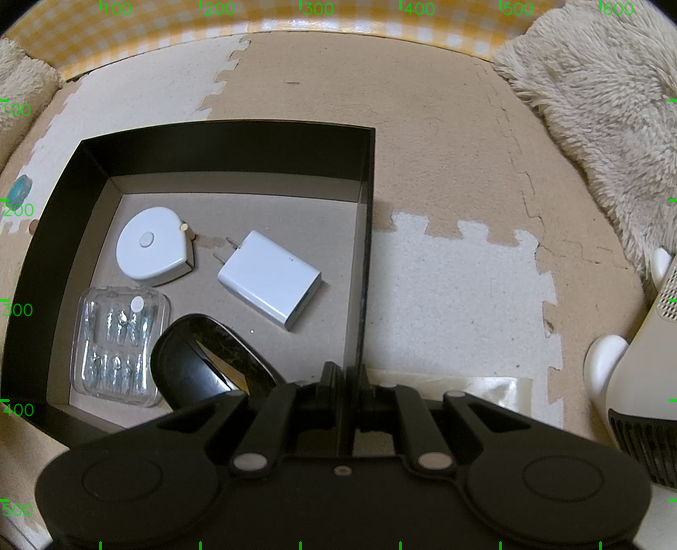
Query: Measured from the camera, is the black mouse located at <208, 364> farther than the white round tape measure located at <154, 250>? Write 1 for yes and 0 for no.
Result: 0
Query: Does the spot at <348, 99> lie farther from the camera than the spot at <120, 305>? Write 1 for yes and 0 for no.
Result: 1
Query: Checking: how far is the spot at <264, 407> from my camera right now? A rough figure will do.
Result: 3 inches
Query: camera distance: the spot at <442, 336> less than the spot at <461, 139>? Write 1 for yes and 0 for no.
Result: 1
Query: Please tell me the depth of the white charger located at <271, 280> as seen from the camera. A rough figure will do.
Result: 6 inches
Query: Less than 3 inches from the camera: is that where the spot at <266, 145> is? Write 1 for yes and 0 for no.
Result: 0
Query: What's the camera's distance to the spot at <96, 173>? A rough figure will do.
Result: 6 inches
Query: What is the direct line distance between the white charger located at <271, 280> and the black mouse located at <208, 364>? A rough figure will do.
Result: 2 inches
